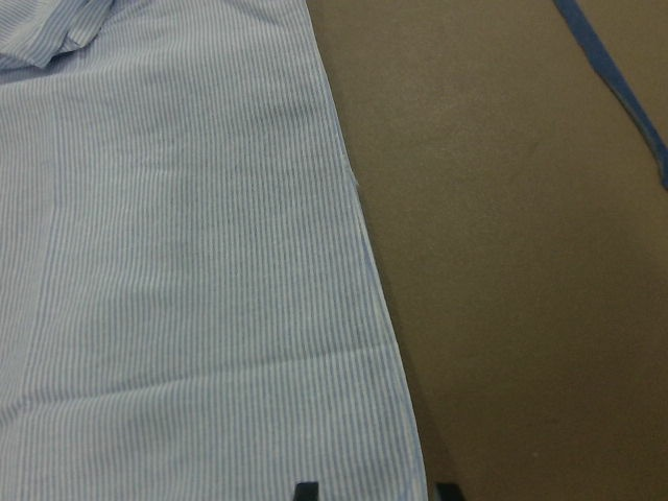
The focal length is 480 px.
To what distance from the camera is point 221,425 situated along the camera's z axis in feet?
0.621

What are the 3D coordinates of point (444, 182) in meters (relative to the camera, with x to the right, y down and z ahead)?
(0.048, -0.030, 0.215)

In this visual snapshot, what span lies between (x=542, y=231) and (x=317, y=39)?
0.158 metres

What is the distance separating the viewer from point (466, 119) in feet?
0.739

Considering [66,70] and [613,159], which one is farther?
[66,70]

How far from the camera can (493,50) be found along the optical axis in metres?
0.238

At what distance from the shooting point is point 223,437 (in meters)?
0.187

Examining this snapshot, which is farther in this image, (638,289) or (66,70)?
(66,70)

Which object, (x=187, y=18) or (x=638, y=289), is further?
(x=187, y=18)

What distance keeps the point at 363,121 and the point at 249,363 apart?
12.6cm

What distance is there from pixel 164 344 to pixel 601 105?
0.719 feet

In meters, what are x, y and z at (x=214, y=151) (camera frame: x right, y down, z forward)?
(-0.061, -0.049, 0.246)

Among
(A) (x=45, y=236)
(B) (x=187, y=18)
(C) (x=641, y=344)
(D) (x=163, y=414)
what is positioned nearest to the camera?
(C) (x=641, y=344)

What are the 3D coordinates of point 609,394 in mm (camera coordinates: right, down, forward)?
(96, 51, 169)

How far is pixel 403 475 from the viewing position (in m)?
0.170

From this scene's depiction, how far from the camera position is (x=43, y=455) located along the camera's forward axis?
0.197m

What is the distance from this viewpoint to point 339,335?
0.639 ft

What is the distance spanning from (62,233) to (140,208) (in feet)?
0.139

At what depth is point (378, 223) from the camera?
0.213 meters

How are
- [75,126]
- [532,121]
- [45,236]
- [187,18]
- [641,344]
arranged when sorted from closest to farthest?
[641,344] → [532,121] → [45,236] → [75,126] → [187,18]

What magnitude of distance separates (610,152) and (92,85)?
10.53 inches

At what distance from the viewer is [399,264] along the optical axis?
0.666 feet

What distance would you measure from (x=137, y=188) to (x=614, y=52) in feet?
0.784
